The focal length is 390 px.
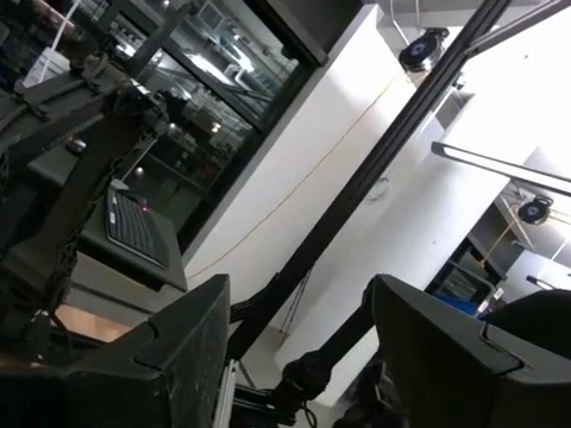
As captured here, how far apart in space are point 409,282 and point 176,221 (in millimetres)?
2020

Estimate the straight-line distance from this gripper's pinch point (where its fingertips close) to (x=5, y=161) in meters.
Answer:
0.273

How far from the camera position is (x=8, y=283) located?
0.499 metres

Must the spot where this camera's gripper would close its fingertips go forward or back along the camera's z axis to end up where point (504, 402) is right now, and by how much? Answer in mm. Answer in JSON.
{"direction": "back", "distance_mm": 57}

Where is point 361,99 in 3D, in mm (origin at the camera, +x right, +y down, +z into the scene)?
(631, -969, 3311)

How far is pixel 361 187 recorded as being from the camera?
0.712m

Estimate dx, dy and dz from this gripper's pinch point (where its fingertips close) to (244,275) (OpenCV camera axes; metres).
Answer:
(-0.360, 0.505, 3.176)

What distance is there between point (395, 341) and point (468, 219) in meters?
3.350

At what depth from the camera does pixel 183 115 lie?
3252 millimetres

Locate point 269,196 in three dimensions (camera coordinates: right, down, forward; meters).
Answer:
(-0.140, -0.142, 3.212)

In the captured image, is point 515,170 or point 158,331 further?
point 515,170

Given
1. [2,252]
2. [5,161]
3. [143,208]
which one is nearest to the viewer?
[5,161]

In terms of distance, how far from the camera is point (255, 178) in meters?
3.165

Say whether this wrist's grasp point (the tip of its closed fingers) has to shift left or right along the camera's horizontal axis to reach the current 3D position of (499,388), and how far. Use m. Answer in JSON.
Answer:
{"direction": "right", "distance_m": 0.026}

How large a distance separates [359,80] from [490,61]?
3.143 feet

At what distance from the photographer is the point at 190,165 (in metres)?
3.350

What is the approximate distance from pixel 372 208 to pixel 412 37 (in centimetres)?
142.7

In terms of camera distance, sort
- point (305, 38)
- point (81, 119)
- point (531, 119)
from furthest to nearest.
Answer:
point (305, 38) > point (531, 119) > point (81, 119)

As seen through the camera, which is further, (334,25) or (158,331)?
(334,25)

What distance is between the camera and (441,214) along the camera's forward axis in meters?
3.069

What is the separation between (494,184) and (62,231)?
10.767 ft

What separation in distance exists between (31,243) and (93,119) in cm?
22.7

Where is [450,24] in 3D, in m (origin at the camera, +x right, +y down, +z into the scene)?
(1.195, -1.384, 2.886)

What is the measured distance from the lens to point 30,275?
1.592 ft

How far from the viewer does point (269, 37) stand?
3.311 meters

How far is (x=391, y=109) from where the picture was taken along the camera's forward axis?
132.31 inches

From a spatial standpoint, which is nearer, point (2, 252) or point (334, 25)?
point (2, 252)
